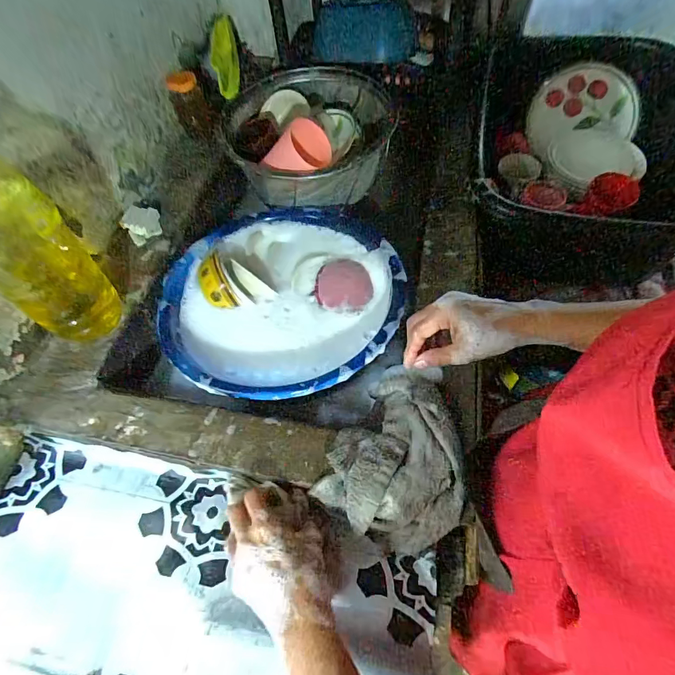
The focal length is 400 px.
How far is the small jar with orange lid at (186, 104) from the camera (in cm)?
73.7
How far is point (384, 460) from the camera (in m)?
0.419
